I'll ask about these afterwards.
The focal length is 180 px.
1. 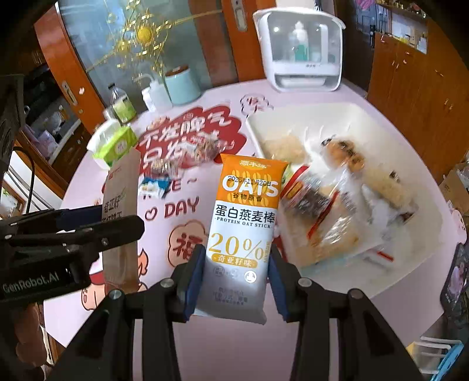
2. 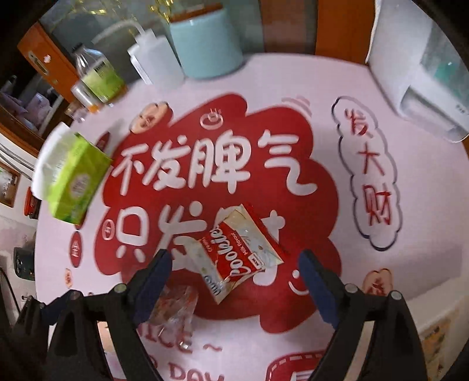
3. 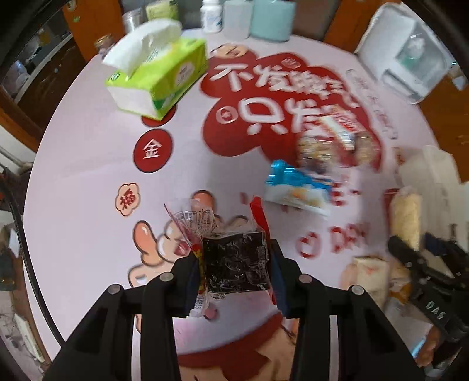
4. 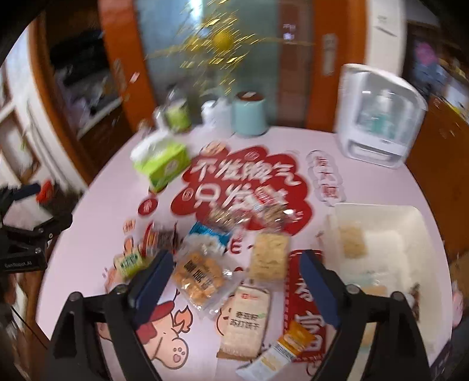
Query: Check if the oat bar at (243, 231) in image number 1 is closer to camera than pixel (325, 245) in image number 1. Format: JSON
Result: {"result": true}
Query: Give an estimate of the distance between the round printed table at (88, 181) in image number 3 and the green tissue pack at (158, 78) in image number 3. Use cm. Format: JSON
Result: {"result_cm": 16.1}
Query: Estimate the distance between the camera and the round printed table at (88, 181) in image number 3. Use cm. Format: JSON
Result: {"result_cm": 18.6}
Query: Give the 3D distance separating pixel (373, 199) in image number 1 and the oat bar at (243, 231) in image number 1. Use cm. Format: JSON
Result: {"result_cm": 21.5}
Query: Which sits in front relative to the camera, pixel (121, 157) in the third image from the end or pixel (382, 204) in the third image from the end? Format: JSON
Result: {"result": "pixel (382, 204) in the third image from the end"}
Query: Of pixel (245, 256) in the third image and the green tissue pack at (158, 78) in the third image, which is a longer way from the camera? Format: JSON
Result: {"result": "green tissue pack at (158, 78) in the third image"}
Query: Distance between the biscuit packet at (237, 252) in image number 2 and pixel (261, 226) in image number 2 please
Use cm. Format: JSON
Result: {"result_cm": 3.5}
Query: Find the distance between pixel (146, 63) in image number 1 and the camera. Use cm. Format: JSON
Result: {"result_cm": 47.9}
